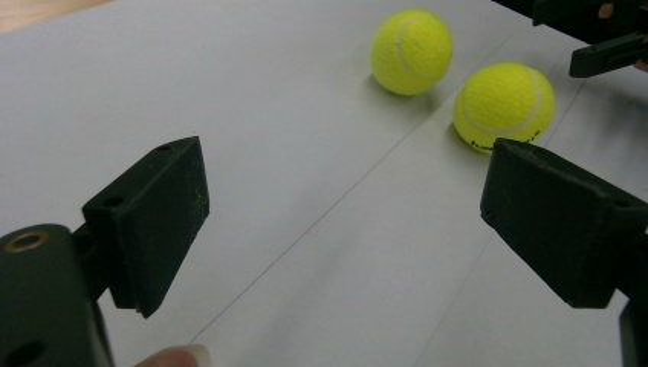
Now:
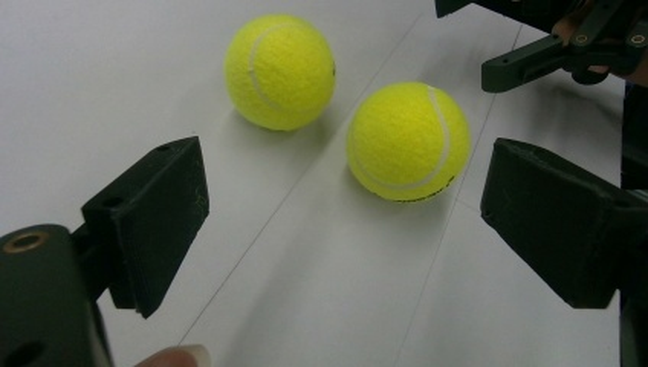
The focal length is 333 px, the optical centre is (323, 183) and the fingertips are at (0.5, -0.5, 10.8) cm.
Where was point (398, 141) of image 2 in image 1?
[502, 96]
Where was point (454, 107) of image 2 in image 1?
[546, 81]
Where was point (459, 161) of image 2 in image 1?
[545, 119]
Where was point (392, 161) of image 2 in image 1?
[494, 110]
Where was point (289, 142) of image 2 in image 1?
[405, 106]
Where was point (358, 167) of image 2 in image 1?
[465, 118]
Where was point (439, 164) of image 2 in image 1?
[531, 116]
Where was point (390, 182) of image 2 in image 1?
[490, 128]
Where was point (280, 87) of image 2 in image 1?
[416, 56]
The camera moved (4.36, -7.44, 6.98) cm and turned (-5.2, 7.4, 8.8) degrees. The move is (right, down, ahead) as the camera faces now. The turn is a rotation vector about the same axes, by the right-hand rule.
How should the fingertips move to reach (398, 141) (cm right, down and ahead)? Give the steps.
Same point in image 1: (502, 96)
Lens distortion: small
With the camera's turn undone = (502, 96) rotated by (5.2, -7.4, -8.8) degrees = (438, 46)
Shift in y = 46 - 141 = -95 px
Pixels from centre = 46 - 183 = -137 px
Depth = (focal length × move down - pixels from centre × move ahead) / shift = (333 × (-7.44) - (-137) × 6.98) / (-95) = (-2477.52 - (-956.26)) / (-95) = -1521.26 / (-95) = 16.0 cm
Right of the camera = (x - centre x) × depth / focal length = (398 - 323) × 16.0 / 333 = 3.6 cm
Down from the camera = (y - centre y) × depth / focal length = (141 - 183) × 16.0 / 333 = -2.0 cm
Offset = (right, down, depth) - fingertips = (3.6, -2.0, 16.0) - (0.5, -0.5, 10.8) = (3.1, -1.5, 5.2) cm
Would closing now pinch that exact spot? no
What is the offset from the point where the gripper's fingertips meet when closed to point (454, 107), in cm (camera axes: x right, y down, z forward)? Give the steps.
Same point in image 1: (546, 81)
Lens distortion: small
With the camera's turn undone = (546, 81) rotated by (5.2, -7.4, -8.8) degrees = (476, 27)
Shift in y = 27 - 107 = -80 px
Pixels from centre = 27 - 183 = -156 px
Depth = (focal length × move down - pixels from centre × move ahead) / shift = (333 × (-7.44) - (-156) × 6.98) / (-80) = (-2477.52 - (-1088.88)) / (-80) = -1388.64 / (-80) = 17.4 cm
Right of the camera = (x - centre x) × depth / focal length = (454 - 323) × 17.4 / 333 = 6.8 cm
Down from the camera = (y - centre y) × depth / focal length = (107 - 183) × 17.4 / 333 = -4.0 cm
Offset = (right, down, depth) - fingertips = (6.8, -4.0, 17.4) - (0.5, -0.5, 10.8) = (6.3, -3.5, 6.6) cm
Would closing now pinch that exact spot? no
